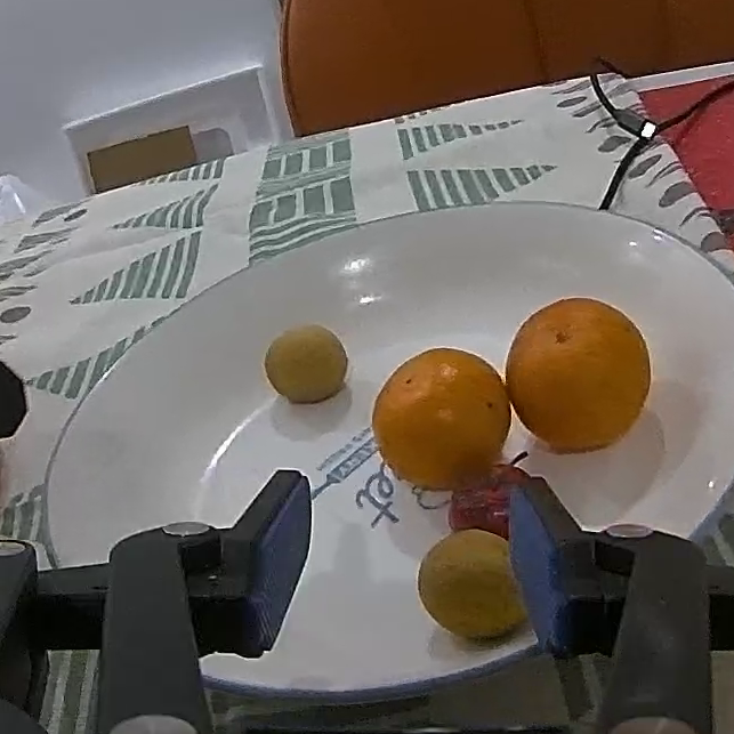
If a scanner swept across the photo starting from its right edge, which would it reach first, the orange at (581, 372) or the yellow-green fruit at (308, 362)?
the orange
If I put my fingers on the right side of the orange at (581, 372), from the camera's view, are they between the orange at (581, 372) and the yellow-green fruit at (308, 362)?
no
